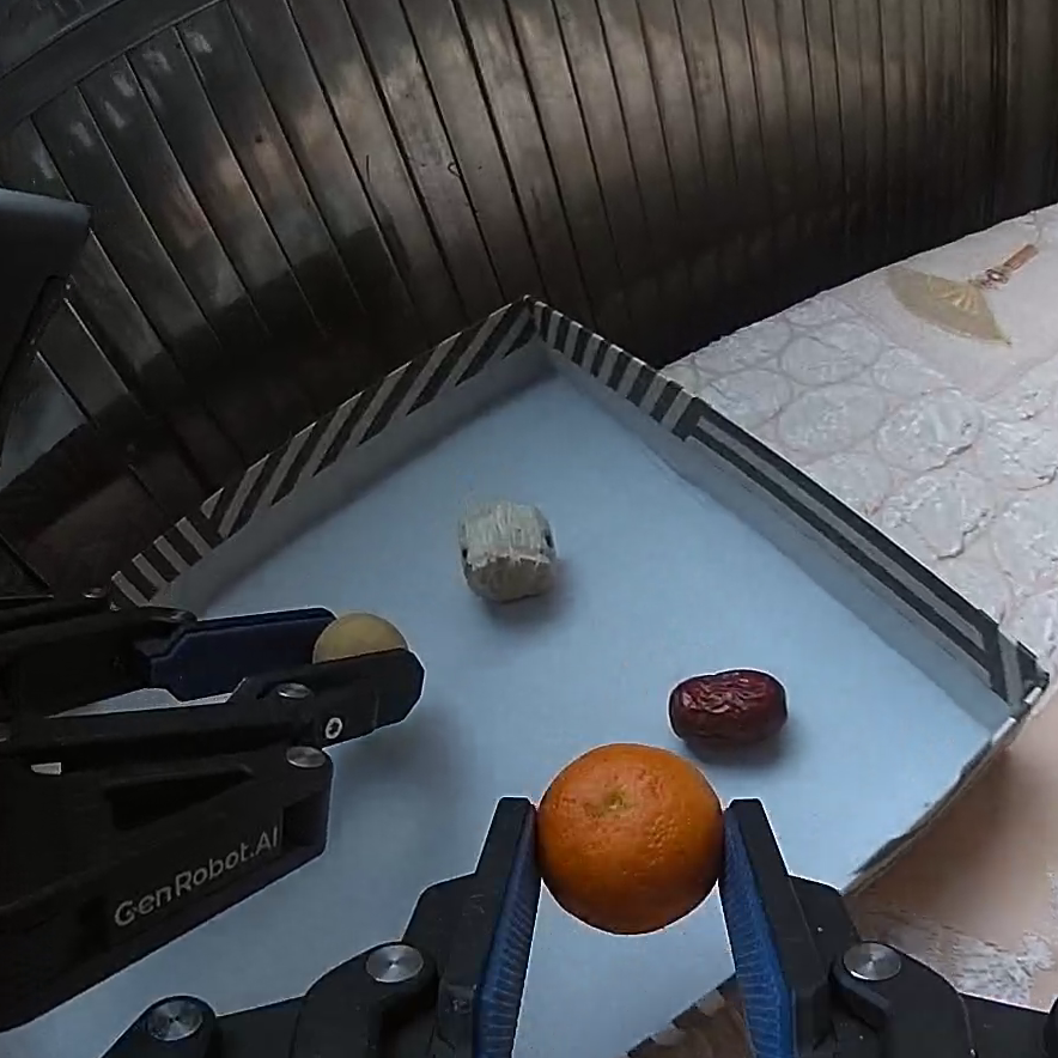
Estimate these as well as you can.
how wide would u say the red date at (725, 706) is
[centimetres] About 2 cm
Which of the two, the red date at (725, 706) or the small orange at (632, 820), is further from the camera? The red date
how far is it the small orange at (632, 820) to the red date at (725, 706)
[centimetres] About 7 cm
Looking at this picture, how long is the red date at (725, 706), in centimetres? About 3 cm
